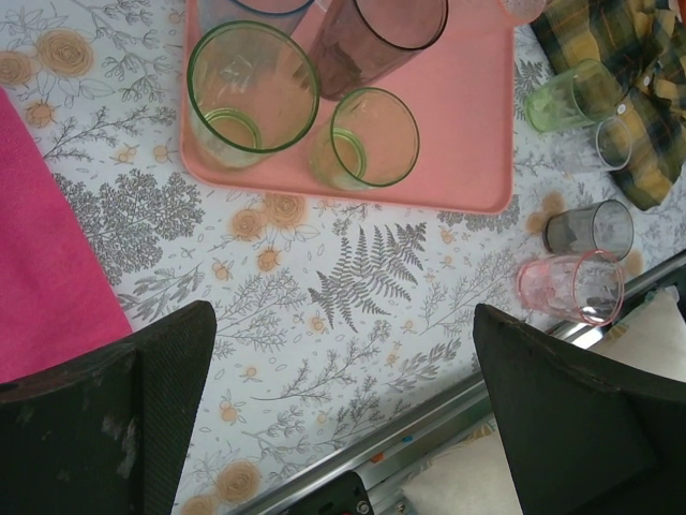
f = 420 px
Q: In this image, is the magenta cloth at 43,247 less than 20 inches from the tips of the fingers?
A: yep
